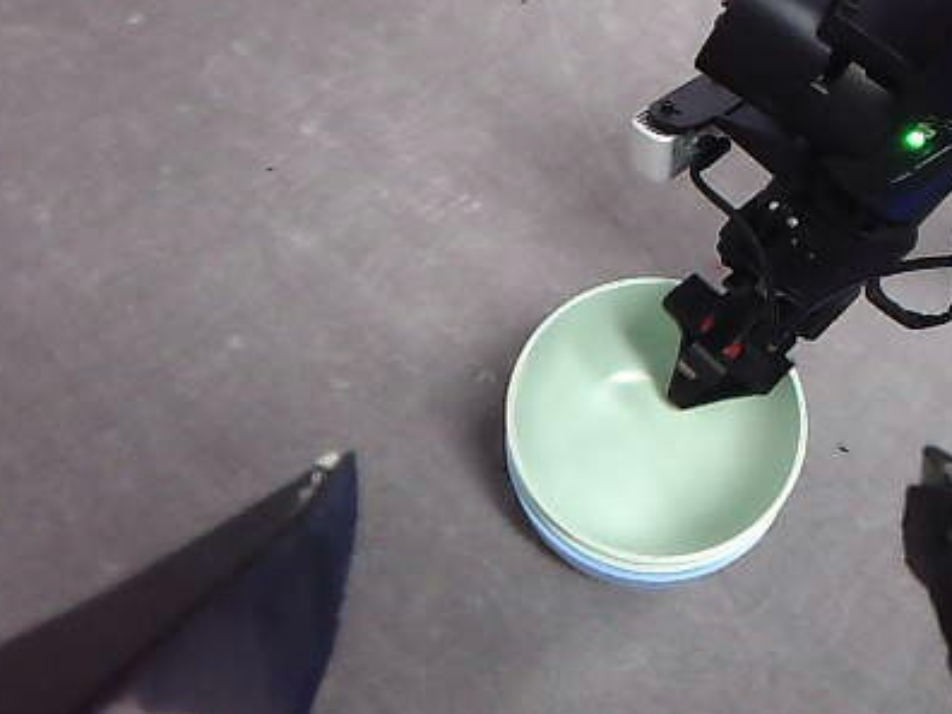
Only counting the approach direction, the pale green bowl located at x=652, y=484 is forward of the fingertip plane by 14 in.
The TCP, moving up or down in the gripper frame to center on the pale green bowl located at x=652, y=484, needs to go 9 in down.
